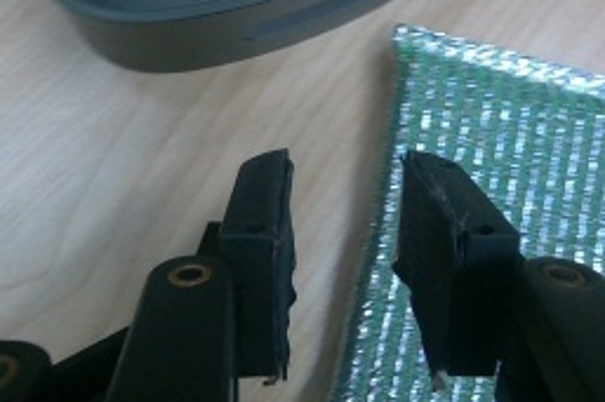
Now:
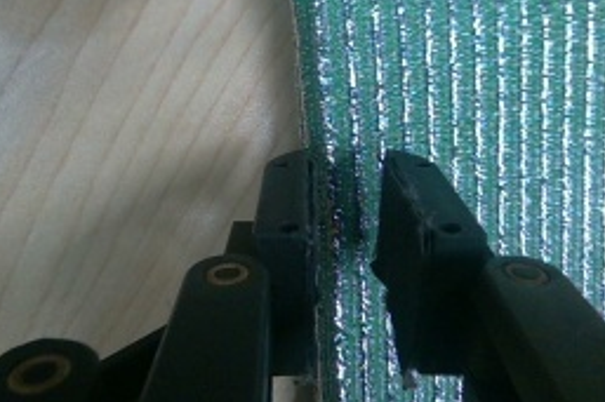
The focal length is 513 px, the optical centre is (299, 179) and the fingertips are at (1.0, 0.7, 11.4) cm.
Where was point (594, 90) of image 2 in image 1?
out of view
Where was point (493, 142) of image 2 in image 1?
[521, 197]
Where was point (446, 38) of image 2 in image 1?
[498, 114]
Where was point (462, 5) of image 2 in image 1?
[515, 96]
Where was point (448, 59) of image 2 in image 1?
[496, 127]
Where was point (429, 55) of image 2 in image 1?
[483, 121]
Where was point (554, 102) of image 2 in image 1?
[577, 183]
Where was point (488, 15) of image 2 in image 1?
[534, 107]
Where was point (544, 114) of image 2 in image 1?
[567, 189]
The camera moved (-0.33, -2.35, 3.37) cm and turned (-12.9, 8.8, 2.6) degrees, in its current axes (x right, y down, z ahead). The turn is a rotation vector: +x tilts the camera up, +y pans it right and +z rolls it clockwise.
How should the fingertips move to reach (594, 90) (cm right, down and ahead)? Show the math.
In image 1: out of view, so can't triangulate
Estimated depth ≈ 12.0 cm
Right of the camera = (x - centre x) · depth / focal length = (594 - 299) · 12.0 / 513 = 6.9 cm
Down from the camera = (y - centre y) · depth / focal length = (90 - 179) · 12.0 / 513 = -2.1 cm
From the fingertips = (right, down, depth) - fingertips = (6.9, -2.1, 12.0) - (1.0, 0.7, 11.4) = (5.9, -2.8, 0.6) cm
Between the fingers? no
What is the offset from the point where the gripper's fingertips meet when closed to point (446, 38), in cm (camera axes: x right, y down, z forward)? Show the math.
In image 1: (498, 114)
Lens distortion: small
Without the rotation = (498, 114) rotated by (12.9, -8.8, -2.6) degrees = (414, -11)
Parallax in y = -11 - 38 = -49 px
Pixels from centre = -11 - 179 = -190 px
Depth = (focal length · move down - pixels from centre · move ahead) / parallax = (513 · (-2.35) - (-190) · 3.37) / (-49) = (-1205.55 - (-640.3)) / (-49) = -565.25 / (-49) = 11.5 cm
Right of the camera = (x - centre x) · depth / focal length = (446 - 299) · 11.5 / 513 = 3.3 cm
Down from the camera = (y - centre y) · depth / focal length = (38 - 179) · 11.5 / 513 = -3.2 cm
From the fingertips = (right, down, depth) - fingertips = (3.3, -3.2, 11.5) - (1.0, 0.7, 11.4) = (2.3, -3.9, 0.1) cm
Between the fingers? no
